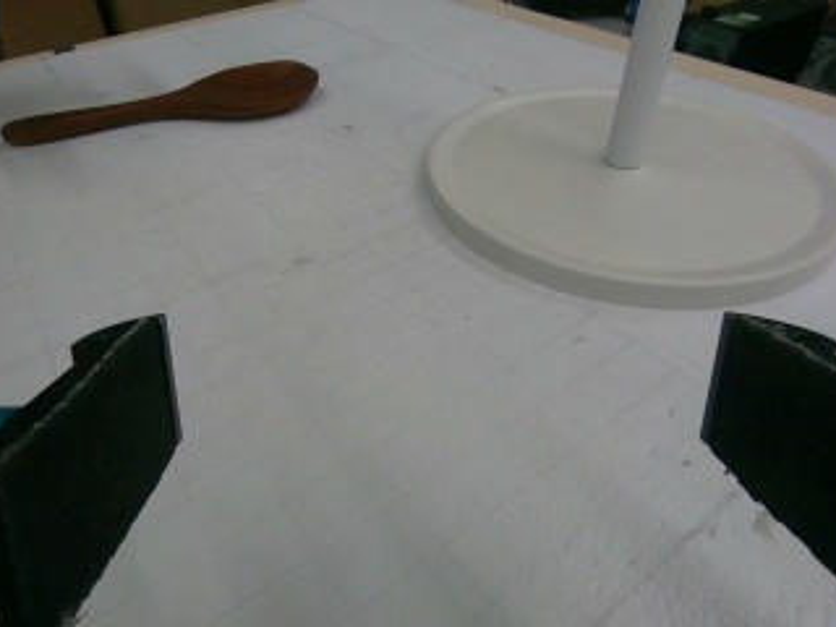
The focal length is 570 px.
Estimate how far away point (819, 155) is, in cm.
29.9
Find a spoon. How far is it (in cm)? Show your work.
Pixel: (262, 90)
Edges: (3, 127), (316, 82)
Span in pixels = √((316 - 3)² + (127 - 82)²) = 316 px
Real span ≈ 21.3 cm
Distance from the camera = focal length · real span / span in pixels = 570 · 21.3 / 316 = 38.4 cm
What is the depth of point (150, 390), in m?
0.085
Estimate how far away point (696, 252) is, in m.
0.244
